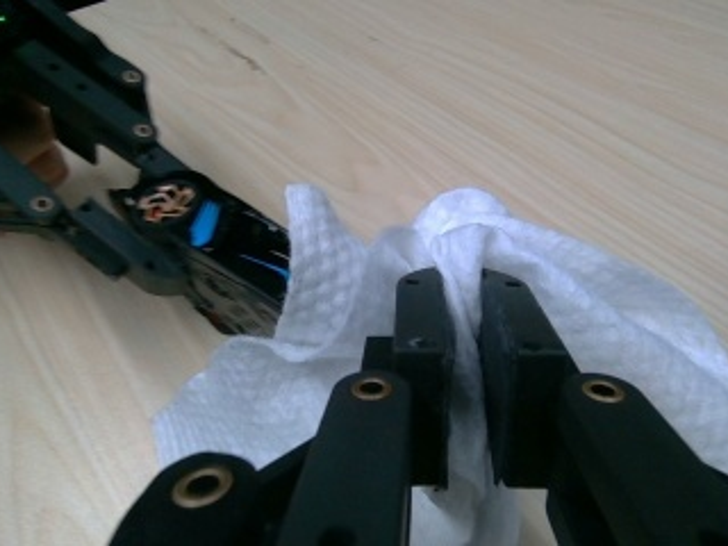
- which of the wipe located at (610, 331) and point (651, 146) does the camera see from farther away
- Point (651, 146).
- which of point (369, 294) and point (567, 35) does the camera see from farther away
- Point (567, 35).
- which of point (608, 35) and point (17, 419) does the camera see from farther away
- Point (608, 35).
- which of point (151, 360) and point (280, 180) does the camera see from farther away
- Point (280, 180).
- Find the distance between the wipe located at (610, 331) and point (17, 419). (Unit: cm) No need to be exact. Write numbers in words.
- Twenty-one centimetres.
